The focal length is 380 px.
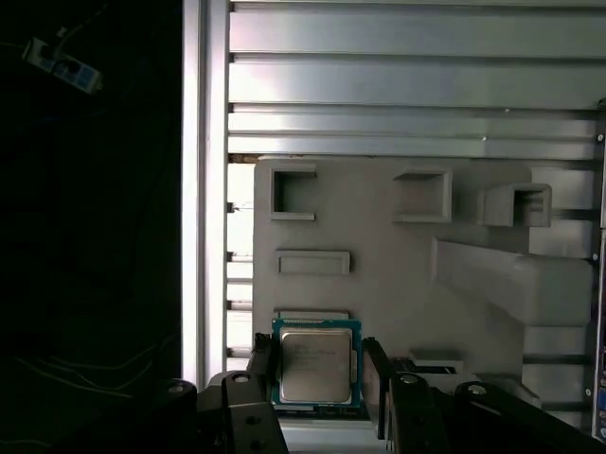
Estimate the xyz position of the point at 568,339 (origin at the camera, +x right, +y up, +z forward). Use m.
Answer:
(0.218, -0.086, 0.302)

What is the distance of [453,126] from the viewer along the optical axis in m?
0.297

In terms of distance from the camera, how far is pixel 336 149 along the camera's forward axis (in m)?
0.299

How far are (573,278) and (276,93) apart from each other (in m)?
0.236

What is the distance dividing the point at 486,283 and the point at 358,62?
0.639ft

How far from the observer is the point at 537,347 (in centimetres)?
30.4

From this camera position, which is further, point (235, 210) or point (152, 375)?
point (152, 375)

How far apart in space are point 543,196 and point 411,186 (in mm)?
89

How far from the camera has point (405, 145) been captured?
298 millimetres

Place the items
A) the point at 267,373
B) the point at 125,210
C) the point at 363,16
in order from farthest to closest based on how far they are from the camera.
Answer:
the point at 125,210 > the point at 363,16 > the point at 267,373

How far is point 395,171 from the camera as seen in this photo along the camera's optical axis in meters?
0.291

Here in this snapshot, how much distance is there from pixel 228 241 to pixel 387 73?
18.5 centimetres

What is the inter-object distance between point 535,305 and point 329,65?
228mm

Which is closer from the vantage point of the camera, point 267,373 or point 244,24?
point 267,373

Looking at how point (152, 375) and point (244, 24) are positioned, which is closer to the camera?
point (244, 24)

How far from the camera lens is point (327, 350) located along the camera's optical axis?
0.507ft

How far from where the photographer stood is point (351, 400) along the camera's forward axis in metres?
0.157

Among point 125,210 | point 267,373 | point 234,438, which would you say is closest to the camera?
point 234,438

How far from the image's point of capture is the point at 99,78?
1.117 meters

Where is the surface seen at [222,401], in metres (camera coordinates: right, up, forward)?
(-0.022, -0.047, 0.106)

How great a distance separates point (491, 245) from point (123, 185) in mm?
1099

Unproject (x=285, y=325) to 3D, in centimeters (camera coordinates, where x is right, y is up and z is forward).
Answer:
(-0.7, -3.9, 15.8)

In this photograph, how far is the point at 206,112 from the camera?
0.302 m
